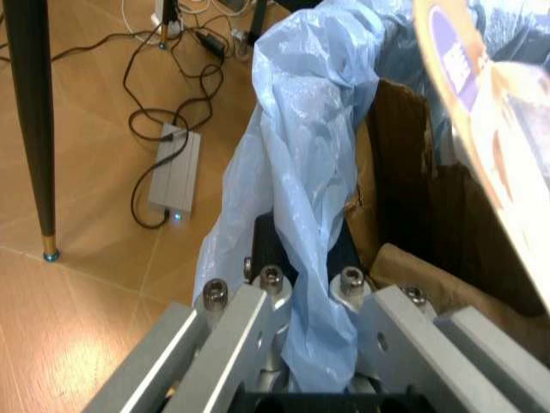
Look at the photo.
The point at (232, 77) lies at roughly 1262 millimeters from the camera.
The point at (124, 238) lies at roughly 824 millimeters from the camera.
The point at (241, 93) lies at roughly 1242 millimeters from the camera.
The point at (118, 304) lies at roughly 755 millimeters from the camera.
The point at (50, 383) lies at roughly 642 millimeters from the camera.
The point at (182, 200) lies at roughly 899 millimeters from the camera.
